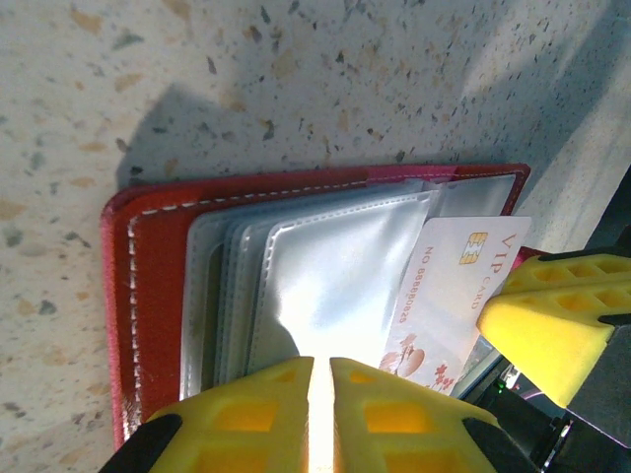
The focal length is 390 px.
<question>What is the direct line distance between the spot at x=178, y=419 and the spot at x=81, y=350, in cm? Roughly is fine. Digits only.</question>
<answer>2</answer>
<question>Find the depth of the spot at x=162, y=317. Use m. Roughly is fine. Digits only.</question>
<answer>0.06</answer>
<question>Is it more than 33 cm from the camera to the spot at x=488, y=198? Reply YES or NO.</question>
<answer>NO</answer>
